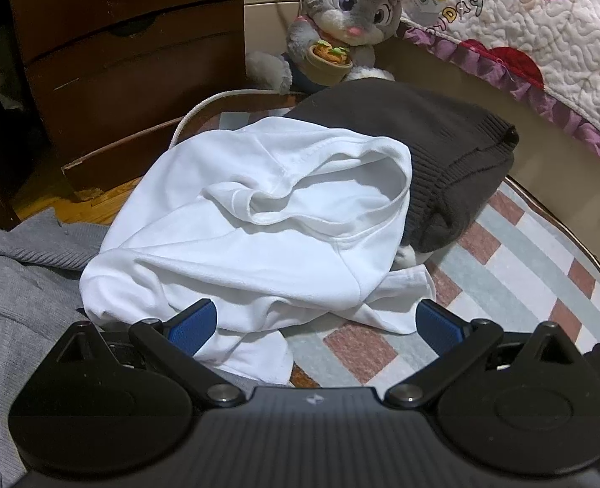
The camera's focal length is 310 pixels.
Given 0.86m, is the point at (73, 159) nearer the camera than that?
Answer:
yes
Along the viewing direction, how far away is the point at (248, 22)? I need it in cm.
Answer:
The point at (248, 22) sits about 59.6cm away.
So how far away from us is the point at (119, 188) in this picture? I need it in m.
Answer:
0.468m from the camera.
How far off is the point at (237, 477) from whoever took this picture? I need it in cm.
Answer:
4.0cm from the camera.
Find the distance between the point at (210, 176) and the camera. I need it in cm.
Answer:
It's about 35.3cm away.
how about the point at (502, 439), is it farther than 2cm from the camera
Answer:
yes
